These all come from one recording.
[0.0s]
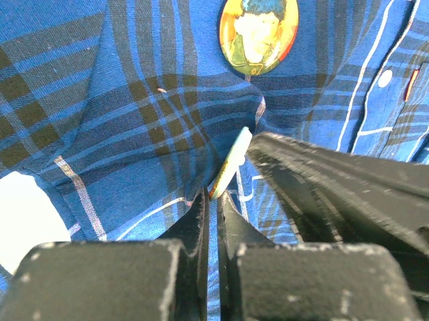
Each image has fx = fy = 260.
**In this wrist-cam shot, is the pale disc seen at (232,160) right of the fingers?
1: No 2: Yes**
2

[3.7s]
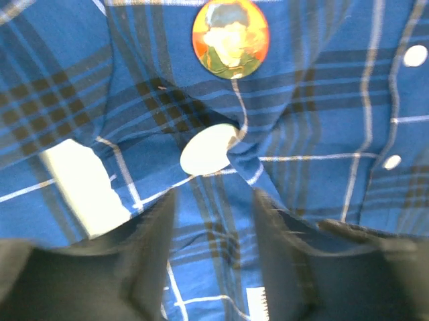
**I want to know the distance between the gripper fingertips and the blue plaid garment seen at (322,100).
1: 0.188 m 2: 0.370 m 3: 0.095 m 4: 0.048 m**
3

